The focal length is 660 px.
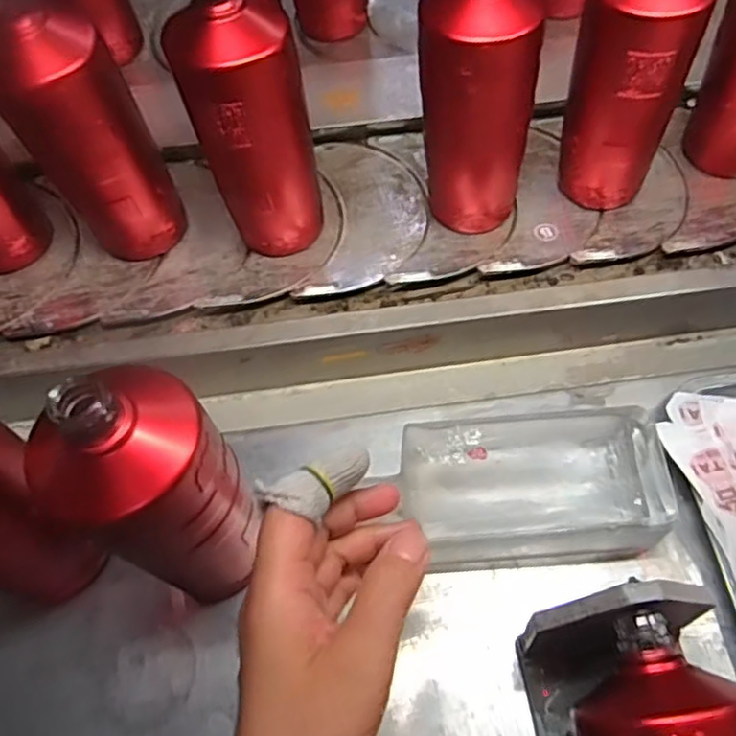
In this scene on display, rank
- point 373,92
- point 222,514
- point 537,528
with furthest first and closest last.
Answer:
point 373,92 > point 537,528 > point 222,514

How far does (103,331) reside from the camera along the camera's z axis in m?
0.56

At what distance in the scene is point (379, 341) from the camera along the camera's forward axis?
51.6cm

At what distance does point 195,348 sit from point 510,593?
29.0 centimetres

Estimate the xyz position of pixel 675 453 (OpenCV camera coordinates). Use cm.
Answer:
(21.4, 6.0, 44.1)

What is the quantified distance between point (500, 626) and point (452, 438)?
0.13m

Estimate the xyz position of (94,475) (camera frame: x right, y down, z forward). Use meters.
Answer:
(-0.126, 0.050, 0.317)

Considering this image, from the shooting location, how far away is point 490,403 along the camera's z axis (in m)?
0.51

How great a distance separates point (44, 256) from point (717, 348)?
0.59 metres

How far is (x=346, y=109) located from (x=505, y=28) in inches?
10.06

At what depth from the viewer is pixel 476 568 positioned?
1.473 feet

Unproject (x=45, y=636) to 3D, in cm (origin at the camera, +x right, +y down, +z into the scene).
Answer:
(-21.5, 18.1, 45.9)

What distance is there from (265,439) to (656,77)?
0.38m

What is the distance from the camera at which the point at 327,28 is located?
69.4cm

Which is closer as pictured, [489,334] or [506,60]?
[506,60]

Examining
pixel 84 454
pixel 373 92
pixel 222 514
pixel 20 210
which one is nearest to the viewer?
pixel 84 454

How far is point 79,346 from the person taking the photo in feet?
1.78

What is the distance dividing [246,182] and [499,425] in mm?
258

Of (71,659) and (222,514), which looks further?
(71,659)

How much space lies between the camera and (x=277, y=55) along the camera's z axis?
0.45m

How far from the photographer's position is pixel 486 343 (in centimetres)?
53.5

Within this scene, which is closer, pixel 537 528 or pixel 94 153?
pixel 537 528

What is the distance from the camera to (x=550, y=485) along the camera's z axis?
16.62 inches
